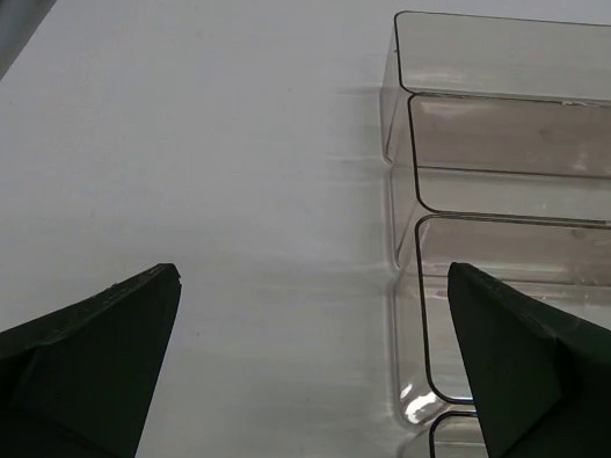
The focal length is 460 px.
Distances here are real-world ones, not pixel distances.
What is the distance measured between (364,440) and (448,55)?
24.8 centimetres

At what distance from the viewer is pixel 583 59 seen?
0.974 feet

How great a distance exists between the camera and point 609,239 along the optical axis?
197mm

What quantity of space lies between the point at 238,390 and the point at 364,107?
203 millimetres

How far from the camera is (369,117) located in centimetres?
30.9

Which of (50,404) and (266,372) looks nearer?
(50,404)

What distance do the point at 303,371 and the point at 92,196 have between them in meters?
0.161

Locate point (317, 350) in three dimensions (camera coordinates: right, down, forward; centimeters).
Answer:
(0.6, 6.0, 22.3)

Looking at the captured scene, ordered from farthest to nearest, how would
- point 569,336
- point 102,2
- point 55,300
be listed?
point 102,2, point 55,300, point 569,336

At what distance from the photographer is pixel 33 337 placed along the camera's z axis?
0.090 metres

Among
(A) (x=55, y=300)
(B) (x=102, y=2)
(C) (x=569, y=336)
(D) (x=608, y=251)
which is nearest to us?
(C) (x=569, y=336)

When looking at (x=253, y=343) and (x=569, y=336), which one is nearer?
(x=569, y=336)

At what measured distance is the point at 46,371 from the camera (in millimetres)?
85

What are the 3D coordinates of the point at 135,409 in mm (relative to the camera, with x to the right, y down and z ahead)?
(-44, 47, 121)

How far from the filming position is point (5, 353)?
0.264 feet

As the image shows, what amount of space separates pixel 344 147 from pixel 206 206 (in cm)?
9.6

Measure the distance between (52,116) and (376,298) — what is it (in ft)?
0.800

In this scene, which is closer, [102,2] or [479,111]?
[479,111]

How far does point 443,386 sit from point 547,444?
13.7 centimetres

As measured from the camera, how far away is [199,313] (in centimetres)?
23.3

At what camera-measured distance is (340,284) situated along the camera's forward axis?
0.793ft

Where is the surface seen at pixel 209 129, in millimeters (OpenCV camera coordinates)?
(-63, -66, 302)

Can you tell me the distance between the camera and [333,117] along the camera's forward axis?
30.9cm
